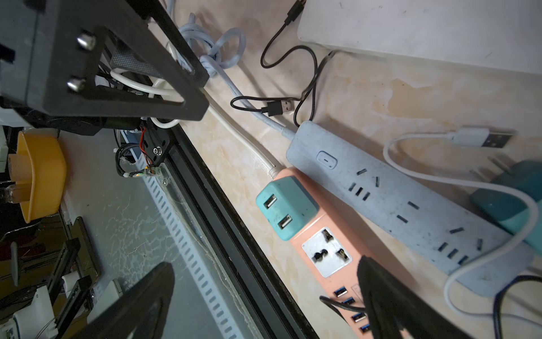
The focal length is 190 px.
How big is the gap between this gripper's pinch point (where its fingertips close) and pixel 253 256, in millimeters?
167

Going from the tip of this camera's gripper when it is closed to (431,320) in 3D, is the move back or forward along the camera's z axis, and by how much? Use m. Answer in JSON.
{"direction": "back", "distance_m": 0.037}

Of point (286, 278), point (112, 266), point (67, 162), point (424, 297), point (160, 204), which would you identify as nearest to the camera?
point (424, 297)

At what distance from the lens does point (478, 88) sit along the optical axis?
0.477 feet

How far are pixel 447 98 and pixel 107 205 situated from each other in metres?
0.61

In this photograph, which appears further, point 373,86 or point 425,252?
point 373,86

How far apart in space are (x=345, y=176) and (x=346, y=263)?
7.2cm

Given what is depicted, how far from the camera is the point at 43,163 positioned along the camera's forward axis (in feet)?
1.66

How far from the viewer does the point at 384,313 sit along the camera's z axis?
0.08m

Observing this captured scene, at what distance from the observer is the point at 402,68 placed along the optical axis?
0.548 feet

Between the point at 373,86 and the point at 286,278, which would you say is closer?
the point at 373,86

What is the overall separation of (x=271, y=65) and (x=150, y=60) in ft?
0.50

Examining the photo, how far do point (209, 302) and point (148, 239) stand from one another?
0.17m

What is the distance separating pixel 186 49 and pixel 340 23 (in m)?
0.14

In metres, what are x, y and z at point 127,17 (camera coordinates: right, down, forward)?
(-0.064, -0.063, 0.087)

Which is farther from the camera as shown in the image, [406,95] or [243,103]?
[243,103]

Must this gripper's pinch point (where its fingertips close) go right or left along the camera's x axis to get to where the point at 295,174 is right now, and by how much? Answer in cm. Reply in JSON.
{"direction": "right", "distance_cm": 3.0}

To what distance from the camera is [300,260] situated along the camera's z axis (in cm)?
22.1

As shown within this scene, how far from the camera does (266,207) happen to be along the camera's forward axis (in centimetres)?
15.3

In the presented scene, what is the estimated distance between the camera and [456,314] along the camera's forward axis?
0.16 meters

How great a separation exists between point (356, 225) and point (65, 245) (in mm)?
747

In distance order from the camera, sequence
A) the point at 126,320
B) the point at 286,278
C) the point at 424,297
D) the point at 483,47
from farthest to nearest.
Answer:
1. the point at 286,278
2. the point at 424,297
3. the point at 483,47
4. the point at 126,320

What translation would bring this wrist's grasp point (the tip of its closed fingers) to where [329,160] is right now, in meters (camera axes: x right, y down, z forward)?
(0.058, -0.054, 0.078)

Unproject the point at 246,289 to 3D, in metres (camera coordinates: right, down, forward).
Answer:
(-0.026, 0.161, 0.263)

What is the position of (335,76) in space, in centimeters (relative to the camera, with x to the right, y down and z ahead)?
(7.2, -8.3, 19.4)

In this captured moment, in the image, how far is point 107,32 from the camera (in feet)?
0.29

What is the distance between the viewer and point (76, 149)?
0.53 metres
